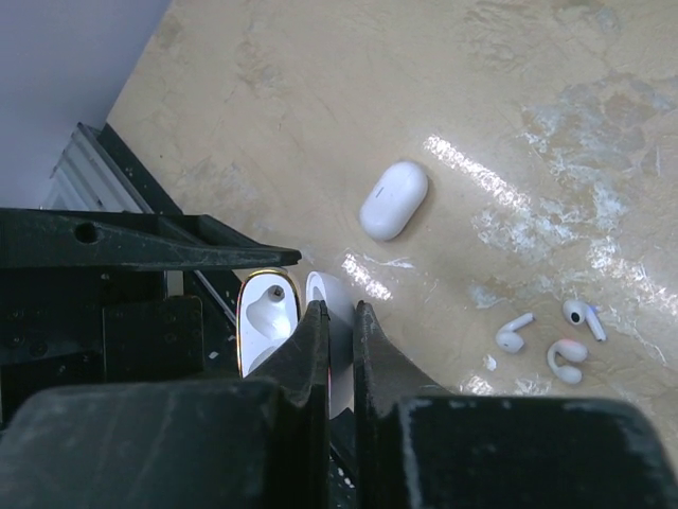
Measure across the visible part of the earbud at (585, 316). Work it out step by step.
Physical span ~ 2.8 cm
Edges: (564, 303), (603, 328)
Span in the image = sqrt((603 - 564)**2 + (328 - 303)**2) = 46 px
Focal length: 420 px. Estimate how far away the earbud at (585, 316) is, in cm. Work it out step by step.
Depth = focal length * physical span / span in the image = 420 * 2.8 / 46 = 25.6 cm
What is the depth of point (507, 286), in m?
0.296
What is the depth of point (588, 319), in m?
0.264
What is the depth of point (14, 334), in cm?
16.1
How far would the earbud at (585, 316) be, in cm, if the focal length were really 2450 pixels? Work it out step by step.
Depth = focal length * physical span / span in the image = 2450 * 2.8 / 46 = 149.1 cm
